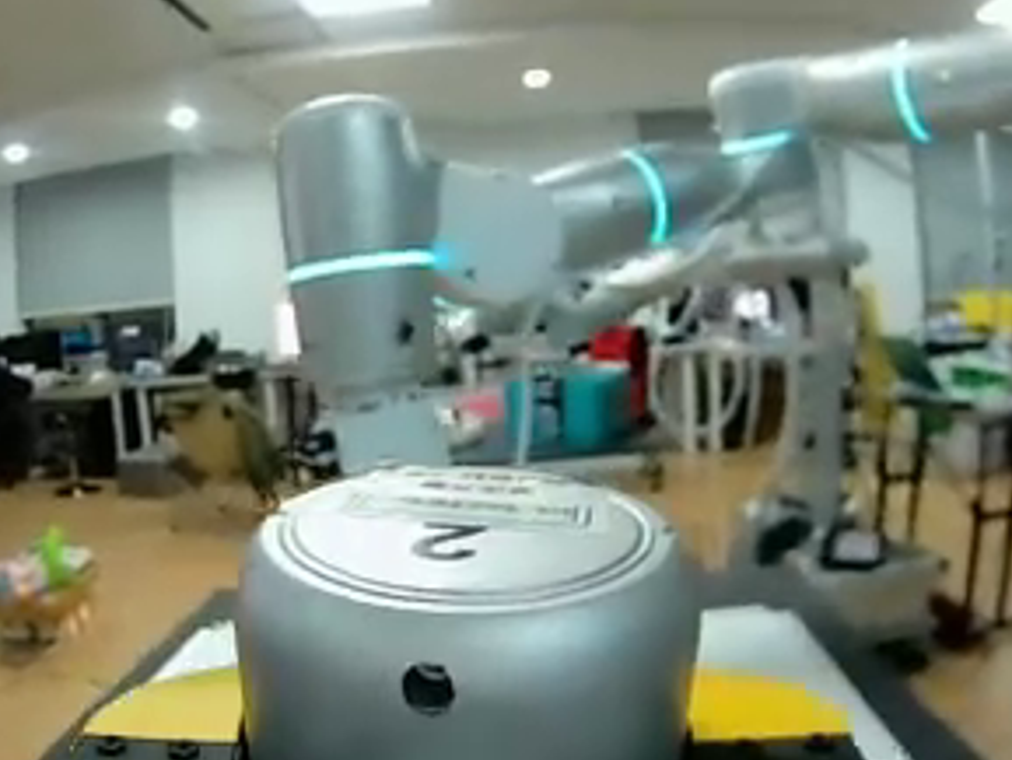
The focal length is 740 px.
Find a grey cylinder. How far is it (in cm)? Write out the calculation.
Pixel: (358, 187)
Edge pixels: (357, 96), (357, 397)
Apparent size = 397 − 96 = 301 px
Actual size ≈ 19.5 cm
Distance = focal length × actual size / apparent size = 740 × 19.5 / 301 = 47.9 cm
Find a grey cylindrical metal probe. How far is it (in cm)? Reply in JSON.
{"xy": [467, 642], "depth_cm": 6.2}
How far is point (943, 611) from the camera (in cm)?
190.9
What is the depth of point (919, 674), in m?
1.70
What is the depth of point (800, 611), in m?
0.66
